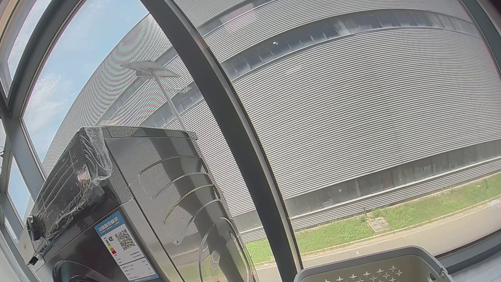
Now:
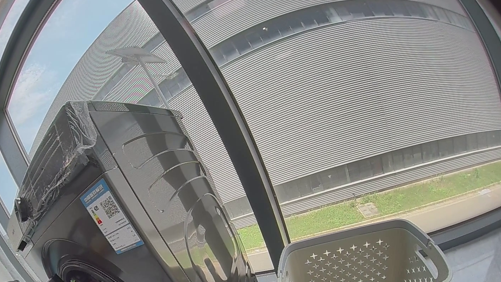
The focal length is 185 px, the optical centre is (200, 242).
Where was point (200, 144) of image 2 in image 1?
[211, 160]
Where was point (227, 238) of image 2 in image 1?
[239, 260]
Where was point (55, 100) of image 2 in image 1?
[70, 110]
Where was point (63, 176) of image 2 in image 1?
[77, 204]
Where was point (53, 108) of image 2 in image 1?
[68, 118]
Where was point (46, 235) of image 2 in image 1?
[58, 255]
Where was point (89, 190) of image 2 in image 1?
[104, 221]
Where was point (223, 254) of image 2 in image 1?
[234, 277]
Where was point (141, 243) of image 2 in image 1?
[155, 276]
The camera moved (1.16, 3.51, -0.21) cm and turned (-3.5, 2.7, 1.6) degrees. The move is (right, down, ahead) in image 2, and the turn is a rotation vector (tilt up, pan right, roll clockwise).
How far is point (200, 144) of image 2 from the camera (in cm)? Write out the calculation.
In image 1: (211, 160)
Lens distortion: too large to triangulate
Estimated depth ≈ 67.7 cm
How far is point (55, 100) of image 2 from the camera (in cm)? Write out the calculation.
In image 1: (70, 110)
Lens distortion: too large to triangulate
Estimated depth ≈ 74.0 cm
